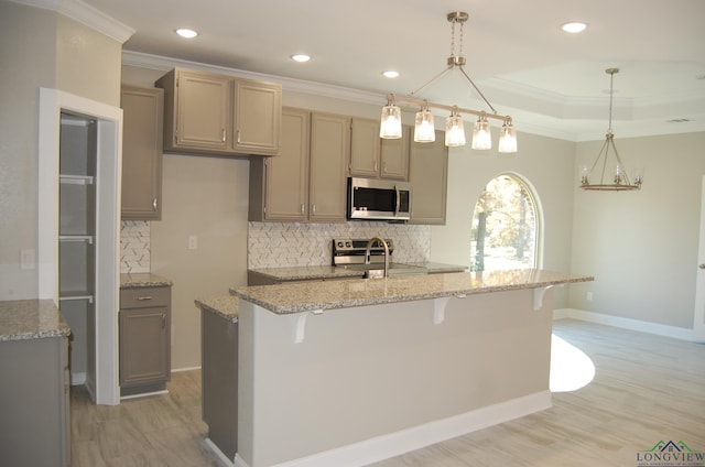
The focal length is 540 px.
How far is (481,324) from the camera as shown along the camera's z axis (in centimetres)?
361

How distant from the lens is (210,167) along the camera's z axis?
4.70 meters

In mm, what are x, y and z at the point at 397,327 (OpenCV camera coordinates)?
(261, 550, 3168)

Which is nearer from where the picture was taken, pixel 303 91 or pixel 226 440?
pixel 226 440

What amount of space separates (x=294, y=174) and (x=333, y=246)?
0.90m

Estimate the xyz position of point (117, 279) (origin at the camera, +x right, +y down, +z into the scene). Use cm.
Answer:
(-162, 31, 373)

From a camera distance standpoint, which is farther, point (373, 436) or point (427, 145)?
point (427, 145)

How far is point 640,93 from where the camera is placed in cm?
607

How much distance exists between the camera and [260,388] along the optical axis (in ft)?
8.77

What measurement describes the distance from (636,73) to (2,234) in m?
5.36

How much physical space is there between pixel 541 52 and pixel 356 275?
2349mm

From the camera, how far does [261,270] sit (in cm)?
486

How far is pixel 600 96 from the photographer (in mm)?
6312

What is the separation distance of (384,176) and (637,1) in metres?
2.81

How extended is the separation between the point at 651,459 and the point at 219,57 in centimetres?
414

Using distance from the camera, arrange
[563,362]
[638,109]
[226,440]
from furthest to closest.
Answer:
1. [638,109]
2. [563,362]
3. [226,440]

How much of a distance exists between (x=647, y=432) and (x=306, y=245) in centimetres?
314

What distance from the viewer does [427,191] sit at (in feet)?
18.7

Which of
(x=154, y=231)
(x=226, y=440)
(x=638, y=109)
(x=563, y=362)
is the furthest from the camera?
(x=638, y=109)

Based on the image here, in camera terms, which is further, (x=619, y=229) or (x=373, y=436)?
(x=619, y=229)

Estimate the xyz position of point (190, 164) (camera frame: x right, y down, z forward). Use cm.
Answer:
(-137, -58, 458)

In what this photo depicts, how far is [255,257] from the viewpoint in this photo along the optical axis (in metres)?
4.95

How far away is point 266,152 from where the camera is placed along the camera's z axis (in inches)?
178
